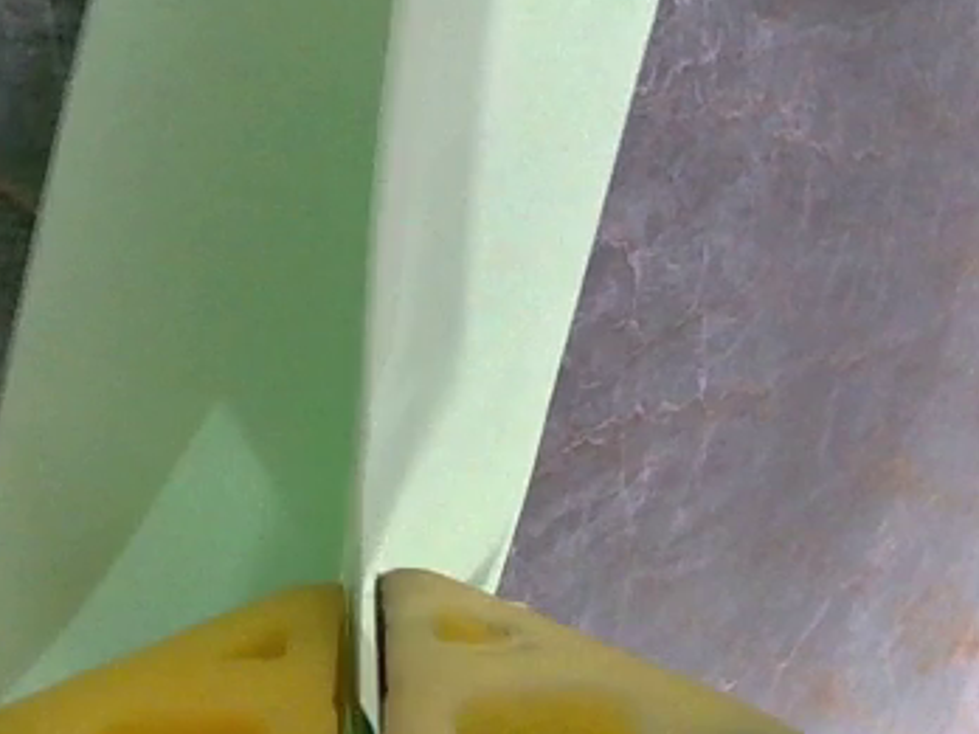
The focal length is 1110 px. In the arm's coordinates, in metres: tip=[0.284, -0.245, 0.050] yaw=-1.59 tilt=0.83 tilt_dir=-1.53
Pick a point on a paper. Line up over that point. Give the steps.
Paper: pixel (203, 361)
Where the gripper would land: (111, 455)
Offset right in the image ≈ 0.013 m
Offset up in the image ≈ 0.006 m
Image right, in the arm's axes = (cos(yaw), sin(yaw)) = (cos(-1.59), sin(-1.59)) = (-0.019, -1.000)
Image up, in the arm's axes = (-sin(yaw), cos(yaw)) = (1.000, -0.019)
Move = offset right × image right + offset up × image up = 0.013 × (-0.019, -1.000) + 0.006 × (1.000, -0.019) = (0.006, -0.013) m
Target = tip + move = (0.284, -0.245) + (0.006, -0.013) = (0.290, -0.258) m
Distance to move = √(0.006² + (-0.013)²) = 0.014 m
Lined up before the move (within 0.02 m)? 0.014 < 0.02, so yes
